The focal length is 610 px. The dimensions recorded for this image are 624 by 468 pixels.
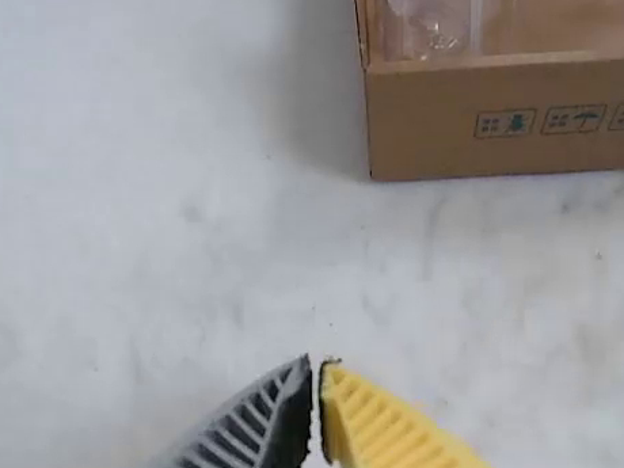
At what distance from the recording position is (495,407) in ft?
0.58

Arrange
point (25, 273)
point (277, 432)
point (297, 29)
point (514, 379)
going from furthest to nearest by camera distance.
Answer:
point (297, 29) > point (25, 273) > point (514, 379) > point (277, 432)

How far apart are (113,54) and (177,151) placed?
6.7 cm

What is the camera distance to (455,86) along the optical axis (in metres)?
0.19

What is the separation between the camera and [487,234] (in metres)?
0.21

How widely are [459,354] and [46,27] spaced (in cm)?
23.7

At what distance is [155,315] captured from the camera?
205mm

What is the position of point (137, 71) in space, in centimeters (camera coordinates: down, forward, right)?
(-6.9, 27.1, -7.4)

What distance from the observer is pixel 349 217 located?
219mm

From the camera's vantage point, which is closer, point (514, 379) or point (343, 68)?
point (514, 379)

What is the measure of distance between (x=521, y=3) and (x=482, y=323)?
0.508 ft

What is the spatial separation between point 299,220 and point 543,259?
0.09 meters

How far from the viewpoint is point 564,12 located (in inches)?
10.39

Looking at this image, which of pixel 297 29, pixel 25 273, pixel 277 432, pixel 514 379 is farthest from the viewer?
pixel 297 29

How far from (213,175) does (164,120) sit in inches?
1.45

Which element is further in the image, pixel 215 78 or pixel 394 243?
pixel 215 78

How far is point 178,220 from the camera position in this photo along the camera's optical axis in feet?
0.74

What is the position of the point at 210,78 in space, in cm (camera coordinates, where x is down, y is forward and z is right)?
(-6.6, 26.5, -4.2)

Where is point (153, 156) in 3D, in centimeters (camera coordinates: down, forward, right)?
(-3.0, 24.4, -6.1)

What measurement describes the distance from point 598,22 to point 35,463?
26.9 cm

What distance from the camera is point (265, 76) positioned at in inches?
10.34

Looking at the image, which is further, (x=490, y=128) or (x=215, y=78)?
(x=215, y=78)

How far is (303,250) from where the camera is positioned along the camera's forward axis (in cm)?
21.3
